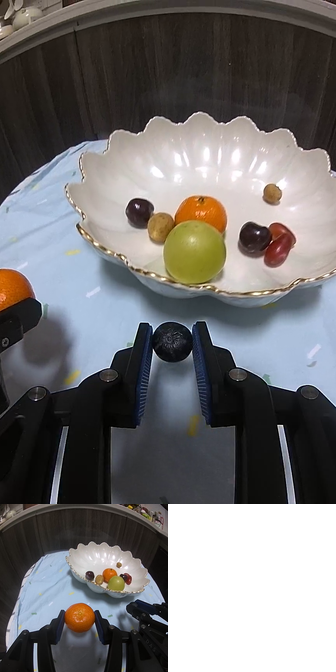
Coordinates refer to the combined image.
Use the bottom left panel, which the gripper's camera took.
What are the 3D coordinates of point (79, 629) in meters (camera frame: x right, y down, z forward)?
(-0.005, 0.053, 0.092)

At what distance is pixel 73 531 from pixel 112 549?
0.942ft

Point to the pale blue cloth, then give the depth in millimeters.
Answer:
(49, 584), 230 millimeters

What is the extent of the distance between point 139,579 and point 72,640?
27.8 cm

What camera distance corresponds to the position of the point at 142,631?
0.07m

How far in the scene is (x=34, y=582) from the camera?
22.9 centimetres

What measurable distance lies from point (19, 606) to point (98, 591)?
0.718 feet

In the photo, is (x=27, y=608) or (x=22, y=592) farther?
(x=22, y=592)

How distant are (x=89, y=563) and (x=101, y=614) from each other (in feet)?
0.68

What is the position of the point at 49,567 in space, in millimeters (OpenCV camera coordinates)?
(-139, -83, 289)

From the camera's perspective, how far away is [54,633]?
65mm

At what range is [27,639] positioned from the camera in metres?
0.05

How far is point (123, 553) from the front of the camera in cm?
30.5

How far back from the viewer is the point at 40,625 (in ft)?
0.49

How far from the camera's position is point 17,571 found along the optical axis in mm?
583

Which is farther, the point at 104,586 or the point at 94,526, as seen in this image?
the point at 94,526

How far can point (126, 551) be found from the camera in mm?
296

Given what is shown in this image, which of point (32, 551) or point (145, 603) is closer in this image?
point (145, 603)

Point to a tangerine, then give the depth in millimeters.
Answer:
(80, 617), 95 millimeters
